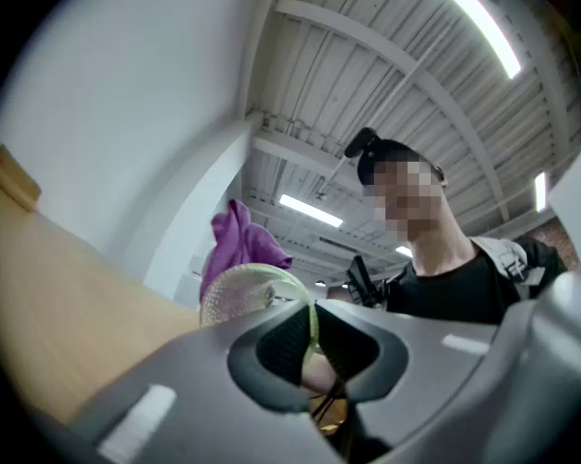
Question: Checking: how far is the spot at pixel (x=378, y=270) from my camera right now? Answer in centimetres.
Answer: 431.6

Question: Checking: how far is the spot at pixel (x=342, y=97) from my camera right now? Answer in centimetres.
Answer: 122.3

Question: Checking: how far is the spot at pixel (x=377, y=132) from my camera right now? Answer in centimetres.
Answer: 143.4

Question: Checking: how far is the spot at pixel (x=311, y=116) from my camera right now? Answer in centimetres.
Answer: 153.9

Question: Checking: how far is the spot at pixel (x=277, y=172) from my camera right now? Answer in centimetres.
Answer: 254.7

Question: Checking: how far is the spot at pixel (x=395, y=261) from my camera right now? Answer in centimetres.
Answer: 379.0

